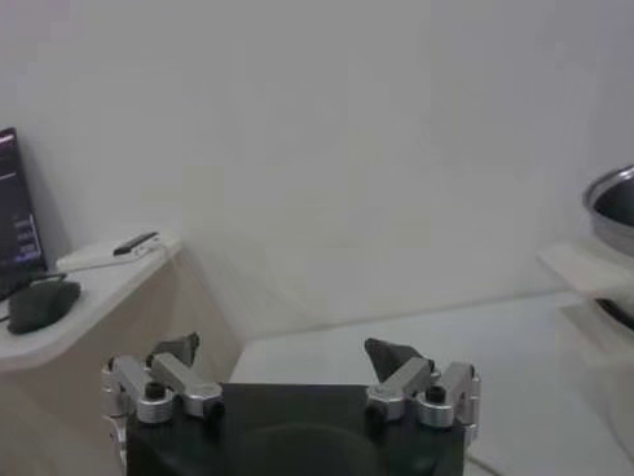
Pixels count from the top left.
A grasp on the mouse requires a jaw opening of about 8.0cm.
